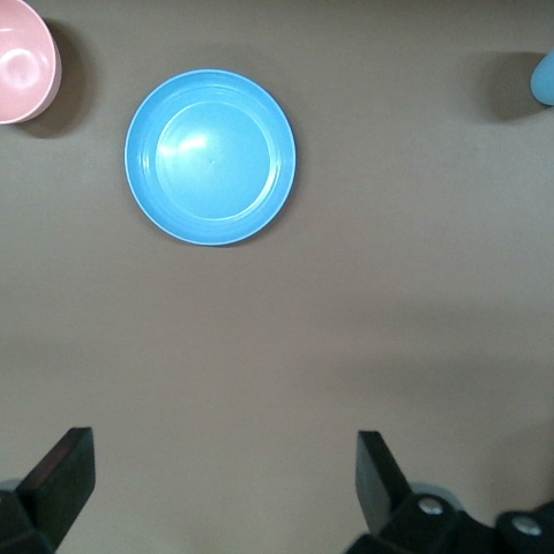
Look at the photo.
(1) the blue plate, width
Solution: 19.8 cm
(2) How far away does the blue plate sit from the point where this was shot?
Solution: 52.9 cm
